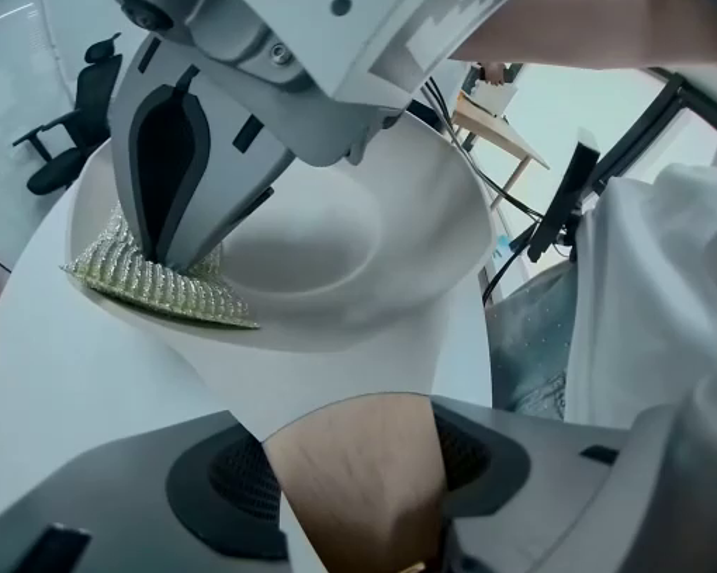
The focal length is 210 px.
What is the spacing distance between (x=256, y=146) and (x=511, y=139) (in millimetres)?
1371

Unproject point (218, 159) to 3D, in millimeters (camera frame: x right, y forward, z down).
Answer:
(-49, 60, -46)

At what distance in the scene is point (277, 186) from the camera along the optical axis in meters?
0.21

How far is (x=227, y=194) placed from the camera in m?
0.07

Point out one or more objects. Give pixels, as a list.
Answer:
- scrubber (153,282)

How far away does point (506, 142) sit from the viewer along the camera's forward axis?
0.85m

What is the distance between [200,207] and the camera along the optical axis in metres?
0.07

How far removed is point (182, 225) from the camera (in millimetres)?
75

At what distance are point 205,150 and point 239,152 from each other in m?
0.01

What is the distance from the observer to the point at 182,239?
78 mm

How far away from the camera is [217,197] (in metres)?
0.07

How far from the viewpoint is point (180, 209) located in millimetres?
71

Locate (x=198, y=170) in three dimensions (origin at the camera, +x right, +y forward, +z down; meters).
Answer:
(-0.059, 0.062, -0.044)

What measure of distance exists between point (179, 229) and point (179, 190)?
0.02 meters
